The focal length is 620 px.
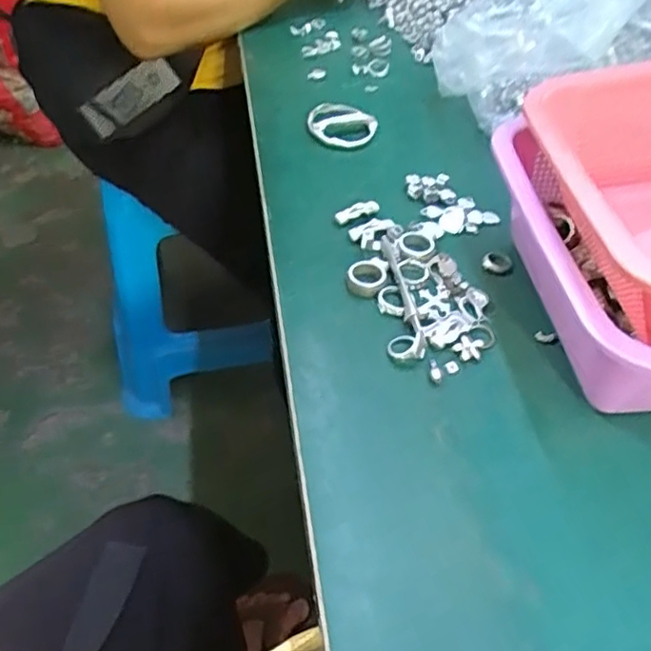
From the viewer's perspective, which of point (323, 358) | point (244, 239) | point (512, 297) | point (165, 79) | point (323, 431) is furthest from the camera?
point (244, 239)

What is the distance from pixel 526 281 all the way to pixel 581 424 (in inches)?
4.67

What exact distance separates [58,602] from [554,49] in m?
0.594

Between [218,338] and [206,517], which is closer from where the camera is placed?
[206,517]

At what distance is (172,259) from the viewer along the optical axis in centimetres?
126.2

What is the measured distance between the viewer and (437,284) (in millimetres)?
422

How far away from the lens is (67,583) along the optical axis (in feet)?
1.527

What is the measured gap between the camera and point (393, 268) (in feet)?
1.405

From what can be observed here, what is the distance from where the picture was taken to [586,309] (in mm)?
304

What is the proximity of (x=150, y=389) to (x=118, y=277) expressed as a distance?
0.811 feet

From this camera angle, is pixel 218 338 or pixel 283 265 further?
pixel 218 338

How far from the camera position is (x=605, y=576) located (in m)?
0.296

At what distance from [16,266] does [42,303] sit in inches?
7.64

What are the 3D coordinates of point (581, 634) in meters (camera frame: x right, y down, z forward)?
(0.114, 0.138, 0.277)

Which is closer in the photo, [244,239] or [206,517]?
[206,517]

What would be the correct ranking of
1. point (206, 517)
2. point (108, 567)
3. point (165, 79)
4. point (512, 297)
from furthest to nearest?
point (165, 79), point (206, 517), point (108, 567), point (512, 297)

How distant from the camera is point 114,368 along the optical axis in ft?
4.140

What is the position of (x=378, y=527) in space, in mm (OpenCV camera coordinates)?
(26, 99, 304)

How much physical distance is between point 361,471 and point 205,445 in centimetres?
94.9

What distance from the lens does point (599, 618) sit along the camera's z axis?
11.12 inches

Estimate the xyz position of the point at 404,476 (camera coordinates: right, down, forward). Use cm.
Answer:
(4.1, 7.9, 32.6)

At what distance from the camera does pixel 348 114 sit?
0.555m

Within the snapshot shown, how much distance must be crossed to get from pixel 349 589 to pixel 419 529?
0.152 ft
